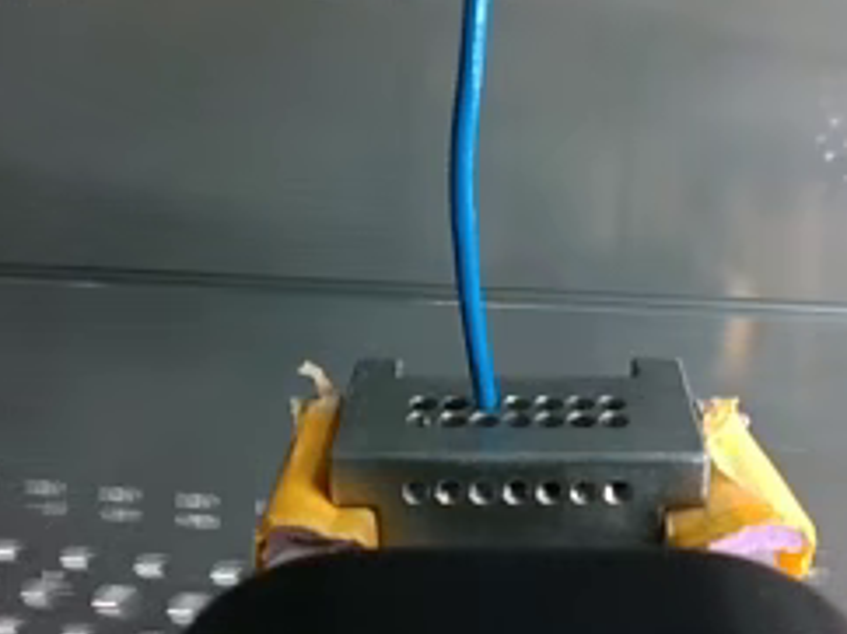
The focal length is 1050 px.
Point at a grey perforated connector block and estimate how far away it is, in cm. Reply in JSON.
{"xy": [558, 471], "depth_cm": 11.4}
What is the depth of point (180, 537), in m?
0.25
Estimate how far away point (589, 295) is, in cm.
22.6
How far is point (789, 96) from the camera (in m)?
0.21
